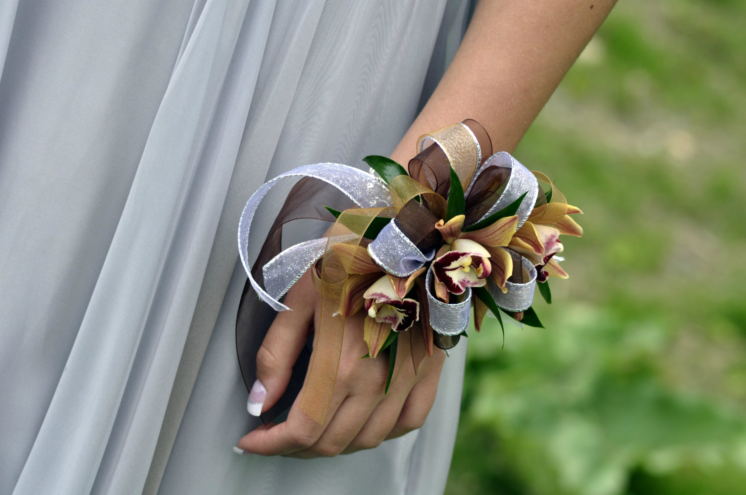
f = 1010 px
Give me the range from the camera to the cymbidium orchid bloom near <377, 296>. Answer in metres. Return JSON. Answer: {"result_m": 0.429}
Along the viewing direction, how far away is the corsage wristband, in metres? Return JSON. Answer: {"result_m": 0.425}
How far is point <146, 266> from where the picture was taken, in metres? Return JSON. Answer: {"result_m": 0.435}
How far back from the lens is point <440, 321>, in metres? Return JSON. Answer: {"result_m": 0.436}
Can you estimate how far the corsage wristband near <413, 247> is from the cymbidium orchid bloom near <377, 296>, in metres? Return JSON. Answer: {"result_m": 0.026}
